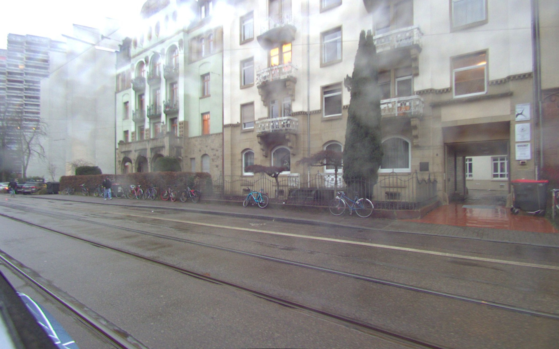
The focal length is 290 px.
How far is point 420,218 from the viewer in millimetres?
10439

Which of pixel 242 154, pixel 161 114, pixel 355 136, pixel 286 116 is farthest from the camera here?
pixel 161 114

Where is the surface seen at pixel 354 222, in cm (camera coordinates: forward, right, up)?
(1021, 279, -166)

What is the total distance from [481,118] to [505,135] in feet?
4.78

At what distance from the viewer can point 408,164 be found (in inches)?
631

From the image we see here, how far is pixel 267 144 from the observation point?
21.2m

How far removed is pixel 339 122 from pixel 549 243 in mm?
11707

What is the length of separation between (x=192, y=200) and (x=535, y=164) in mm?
16897

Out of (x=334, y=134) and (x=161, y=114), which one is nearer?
(x=334, y=134)

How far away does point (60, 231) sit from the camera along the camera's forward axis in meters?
8.64

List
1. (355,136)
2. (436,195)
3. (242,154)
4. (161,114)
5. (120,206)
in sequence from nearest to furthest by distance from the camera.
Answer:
(355,136), (436,195), (120,206), (242,154), (161,114)

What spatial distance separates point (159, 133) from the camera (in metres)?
29.4

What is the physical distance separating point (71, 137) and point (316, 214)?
53577 mm

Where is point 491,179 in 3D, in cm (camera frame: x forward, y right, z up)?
(3253, 2420, -58)

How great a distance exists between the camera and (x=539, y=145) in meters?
12.5

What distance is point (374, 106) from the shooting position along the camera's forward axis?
1157 centimetres

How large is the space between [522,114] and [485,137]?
1782mm

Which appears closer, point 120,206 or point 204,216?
point 204,216

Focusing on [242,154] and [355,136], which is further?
[242,154]

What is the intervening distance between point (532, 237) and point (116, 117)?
4040cm

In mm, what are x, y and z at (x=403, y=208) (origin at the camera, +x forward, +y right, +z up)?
(10749, 4742, -1256)

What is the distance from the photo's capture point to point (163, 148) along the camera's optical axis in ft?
87.3

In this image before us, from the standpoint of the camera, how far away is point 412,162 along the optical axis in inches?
607
